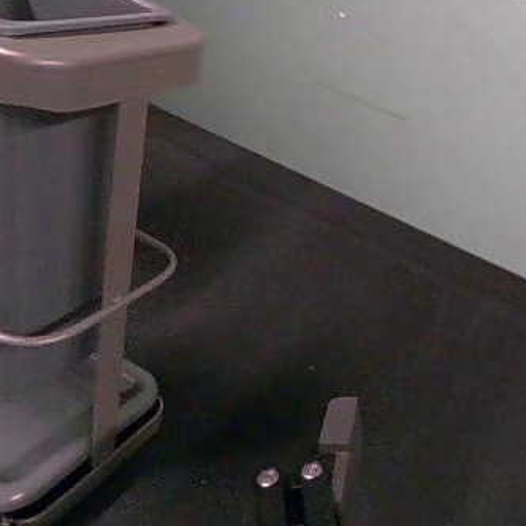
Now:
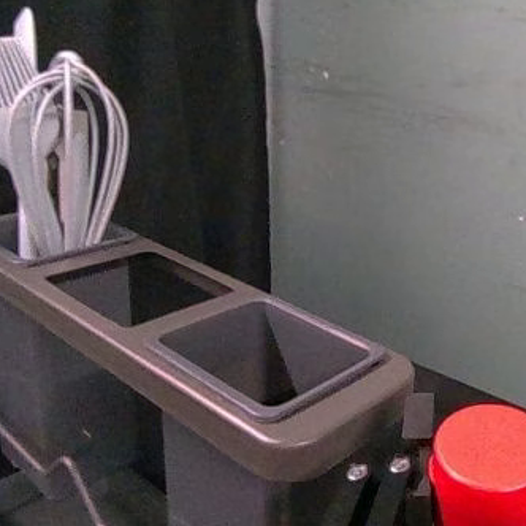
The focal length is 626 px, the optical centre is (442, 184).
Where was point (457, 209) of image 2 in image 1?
out of view
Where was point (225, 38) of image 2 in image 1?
out of view
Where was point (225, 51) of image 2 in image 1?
out of view
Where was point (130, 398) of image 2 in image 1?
out of view
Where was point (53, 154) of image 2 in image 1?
out of view
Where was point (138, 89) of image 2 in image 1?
out of view
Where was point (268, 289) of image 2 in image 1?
hidden
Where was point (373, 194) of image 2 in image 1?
out of view
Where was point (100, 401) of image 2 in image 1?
out of view
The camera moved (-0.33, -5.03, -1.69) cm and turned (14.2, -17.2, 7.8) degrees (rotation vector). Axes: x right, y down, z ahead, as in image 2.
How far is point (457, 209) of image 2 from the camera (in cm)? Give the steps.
Same point in image 1: out of view, so can't triangulate
Depth by eye ≈ 80.4 cm
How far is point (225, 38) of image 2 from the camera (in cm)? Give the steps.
Same point in image 1: out of view, so can't triangulate
Depth by eye ≈ 87.7 cm
